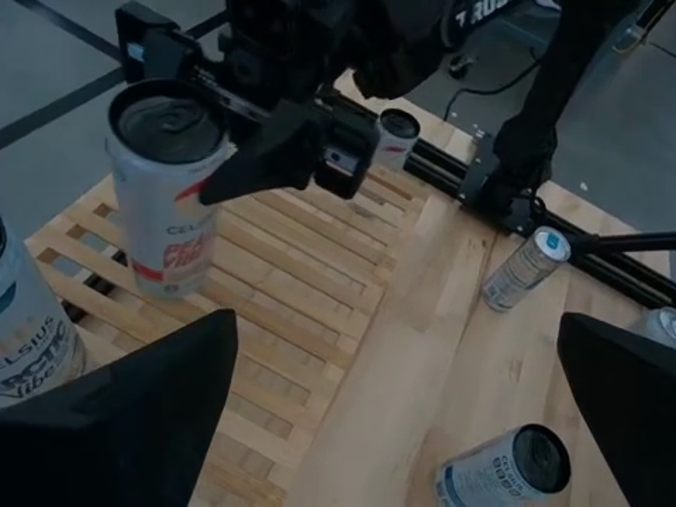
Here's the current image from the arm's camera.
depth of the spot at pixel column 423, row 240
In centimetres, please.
Around 68.5 centimetres.
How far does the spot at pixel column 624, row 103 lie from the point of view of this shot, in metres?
Around 3.128 metres.
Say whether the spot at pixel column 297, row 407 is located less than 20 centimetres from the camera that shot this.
No.
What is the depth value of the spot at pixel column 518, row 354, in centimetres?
Around 61.2 centimetres.
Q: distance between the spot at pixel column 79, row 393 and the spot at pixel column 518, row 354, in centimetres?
Around 62.7 centimetres.
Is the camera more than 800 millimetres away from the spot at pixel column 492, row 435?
No.
